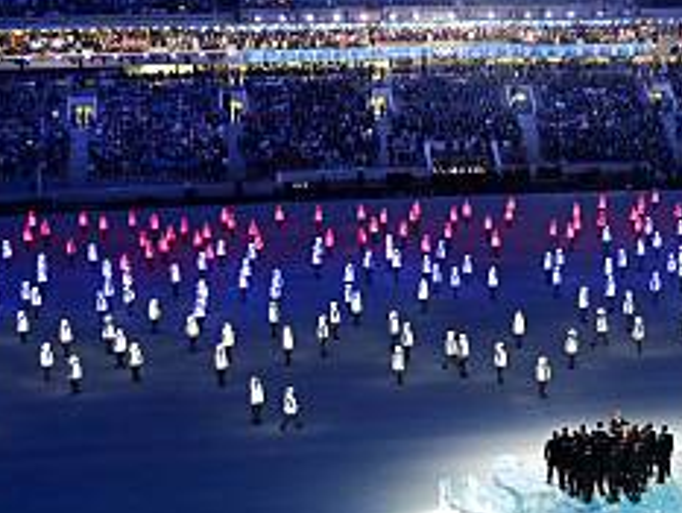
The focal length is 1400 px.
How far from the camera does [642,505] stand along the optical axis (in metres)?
15.1

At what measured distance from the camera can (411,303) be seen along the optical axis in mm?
28352

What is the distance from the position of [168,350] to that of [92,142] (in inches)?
1009

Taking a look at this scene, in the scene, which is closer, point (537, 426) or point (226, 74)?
point (537, 426)

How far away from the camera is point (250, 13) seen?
56.4 meters

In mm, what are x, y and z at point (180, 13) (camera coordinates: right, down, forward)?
(-6165, -9461, 55834)

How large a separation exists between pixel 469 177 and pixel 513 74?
12.0 meters

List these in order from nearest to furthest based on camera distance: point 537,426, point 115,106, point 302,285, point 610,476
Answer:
point 610,476
point 537,426
point 302,285
point 115,106

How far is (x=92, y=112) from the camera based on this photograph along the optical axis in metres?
51.9

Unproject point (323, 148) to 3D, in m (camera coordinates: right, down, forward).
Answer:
(-0.56, -3.73, 48.69)

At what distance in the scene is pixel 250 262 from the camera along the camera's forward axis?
103 ft

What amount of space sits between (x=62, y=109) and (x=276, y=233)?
17221 millimetres

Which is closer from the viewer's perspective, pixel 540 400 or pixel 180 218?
pixel 540 400

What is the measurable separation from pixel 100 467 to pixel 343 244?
697 inches

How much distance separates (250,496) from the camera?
666 inches

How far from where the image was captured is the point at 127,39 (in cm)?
5586

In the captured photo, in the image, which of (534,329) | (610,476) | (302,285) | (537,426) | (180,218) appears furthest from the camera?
(180,218)

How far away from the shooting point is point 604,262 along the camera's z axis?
31.5 metres

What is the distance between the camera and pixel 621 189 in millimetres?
44400

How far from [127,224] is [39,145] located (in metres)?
10.7

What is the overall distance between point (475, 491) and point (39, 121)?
37862 millimetres

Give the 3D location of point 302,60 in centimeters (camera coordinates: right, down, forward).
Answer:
(-147, -790, 5708)

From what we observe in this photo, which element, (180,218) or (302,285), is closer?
(302,285)
